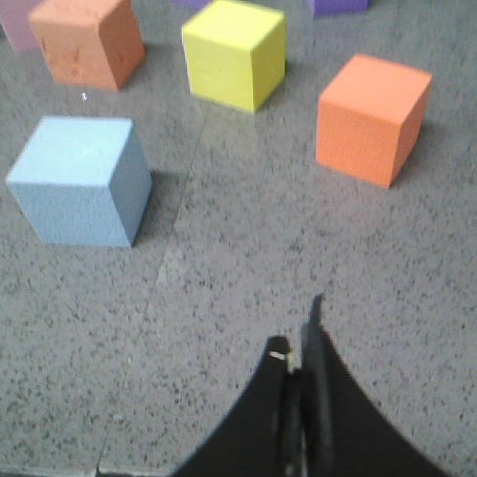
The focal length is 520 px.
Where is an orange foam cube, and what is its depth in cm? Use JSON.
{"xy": [373, 103], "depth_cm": 34.0}
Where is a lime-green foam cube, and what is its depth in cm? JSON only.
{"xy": [235, 37], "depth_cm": 39.5}
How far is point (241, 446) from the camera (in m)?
0.07
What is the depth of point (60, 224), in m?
0.33
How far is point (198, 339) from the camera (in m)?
0.30
